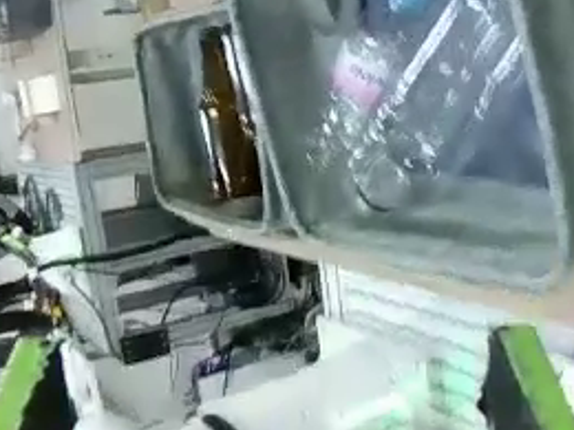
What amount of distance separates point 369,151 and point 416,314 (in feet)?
1.17

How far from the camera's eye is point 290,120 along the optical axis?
63.2 centimetres

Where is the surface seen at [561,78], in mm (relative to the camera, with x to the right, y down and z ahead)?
(139, -67, 380)

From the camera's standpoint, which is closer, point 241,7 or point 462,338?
point 241,7

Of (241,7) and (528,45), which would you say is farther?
(241,7)

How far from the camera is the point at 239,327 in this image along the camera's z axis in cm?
269.2

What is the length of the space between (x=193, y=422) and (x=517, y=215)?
1.648 ft

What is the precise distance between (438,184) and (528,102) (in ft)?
0.39

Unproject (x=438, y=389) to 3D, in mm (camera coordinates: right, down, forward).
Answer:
(173, 203, 890)

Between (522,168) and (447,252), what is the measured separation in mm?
78

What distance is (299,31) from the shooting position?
63.0 centimetres

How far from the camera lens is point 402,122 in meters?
0.58

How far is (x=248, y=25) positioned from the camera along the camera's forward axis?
600mm

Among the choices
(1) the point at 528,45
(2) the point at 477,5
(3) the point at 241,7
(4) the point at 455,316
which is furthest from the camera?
(4) the point at 455,316

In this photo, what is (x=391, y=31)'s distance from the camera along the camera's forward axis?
571 millimetres

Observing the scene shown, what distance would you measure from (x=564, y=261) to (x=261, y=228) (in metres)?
0.38

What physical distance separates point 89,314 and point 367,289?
1.63 metres

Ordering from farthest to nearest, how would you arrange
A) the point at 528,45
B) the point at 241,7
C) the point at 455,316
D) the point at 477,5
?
the point at 455,316 > the point at 241,7 > the point at 477,5 > the point at 528,45

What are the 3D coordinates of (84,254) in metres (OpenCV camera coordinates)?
(-0.593, 0.124, 2.286)

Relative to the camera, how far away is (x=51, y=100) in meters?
2.20

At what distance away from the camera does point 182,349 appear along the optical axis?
258.6 cm

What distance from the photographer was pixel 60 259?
2.34 meters
